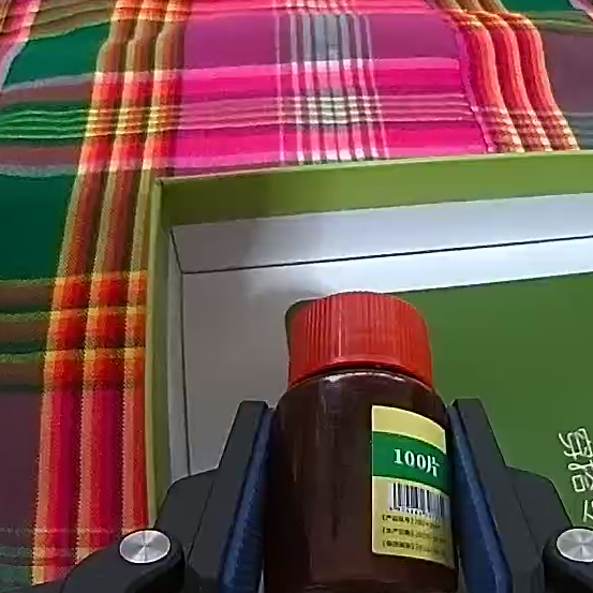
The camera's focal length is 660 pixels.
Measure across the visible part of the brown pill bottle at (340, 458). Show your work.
Physical size: about 2.9 cm
Endpoints: (269, 458), (449, 458)
Apparent size = 449 - 269 = 180 px
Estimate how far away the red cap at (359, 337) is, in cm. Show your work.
Physical size: about 2.5 cm
Endpoints: (287, 338), (428, 337)
Apparent size = sqrt((428 - 287)^2 + (338 - 337)^2) = 141 px
Distance = focal length * physical size / apparent size = 660 * 2.5 / 141 = 11.7 cm
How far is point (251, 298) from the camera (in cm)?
16.0
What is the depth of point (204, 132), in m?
0.20
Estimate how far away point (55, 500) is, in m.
0.13
